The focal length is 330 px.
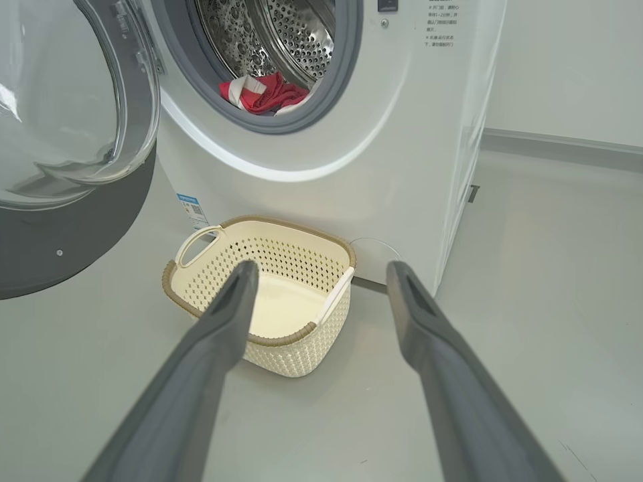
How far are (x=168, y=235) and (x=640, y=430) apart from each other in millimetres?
984

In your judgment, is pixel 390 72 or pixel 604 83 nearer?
pixel 390 72

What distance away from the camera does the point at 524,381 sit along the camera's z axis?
1.599ft

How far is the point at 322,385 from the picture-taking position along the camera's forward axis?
0.509 metres

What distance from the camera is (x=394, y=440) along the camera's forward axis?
43.9cm

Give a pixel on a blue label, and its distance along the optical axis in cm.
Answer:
(192, 203), 72.7 cm

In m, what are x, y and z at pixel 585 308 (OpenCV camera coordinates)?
(0.463, 0.119, 0.578)

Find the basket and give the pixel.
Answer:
(202, 295)

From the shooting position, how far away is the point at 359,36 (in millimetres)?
404

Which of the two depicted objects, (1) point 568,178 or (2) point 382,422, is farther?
(1) point 568,178

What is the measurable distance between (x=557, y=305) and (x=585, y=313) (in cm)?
4.4

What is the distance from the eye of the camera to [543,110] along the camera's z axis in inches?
34.66

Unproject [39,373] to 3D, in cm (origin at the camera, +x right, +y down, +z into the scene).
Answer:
(-51.7, 24.3, 56.2)

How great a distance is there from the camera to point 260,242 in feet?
2.141

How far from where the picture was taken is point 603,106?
81.9cm

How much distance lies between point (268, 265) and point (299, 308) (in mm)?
114

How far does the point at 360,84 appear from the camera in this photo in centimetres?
43.4

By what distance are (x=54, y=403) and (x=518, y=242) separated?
0.932 m

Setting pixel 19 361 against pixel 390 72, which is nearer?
pixel 390 72
